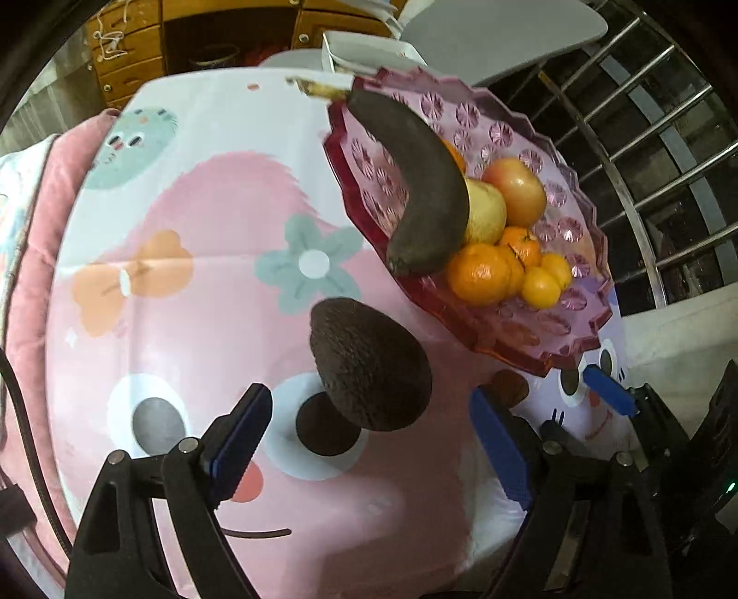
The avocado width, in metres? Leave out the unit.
0.053

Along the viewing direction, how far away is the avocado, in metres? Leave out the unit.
0.128

